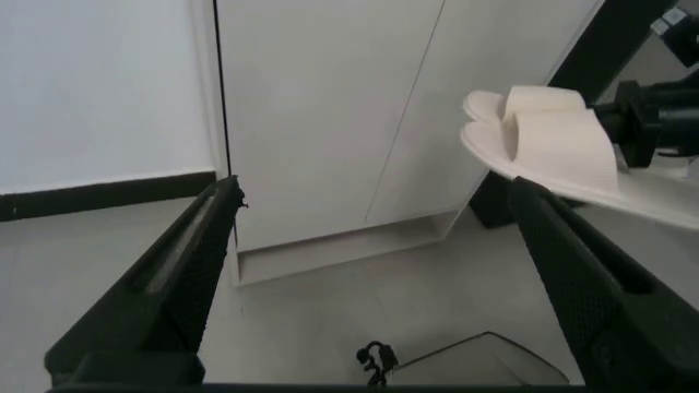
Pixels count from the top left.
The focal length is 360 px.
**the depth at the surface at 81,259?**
Depth: 47.7 cm.

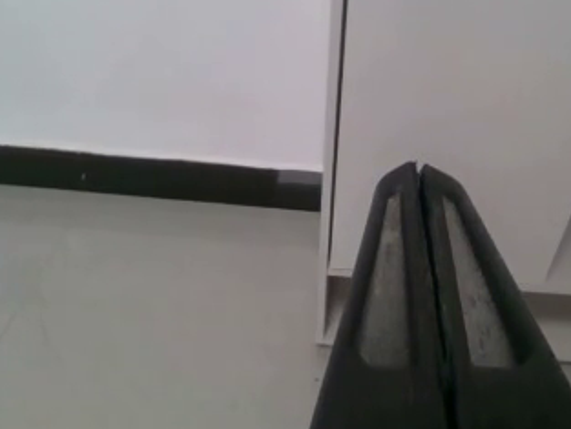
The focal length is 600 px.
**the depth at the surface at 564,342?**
Depth: 48.7 cm.

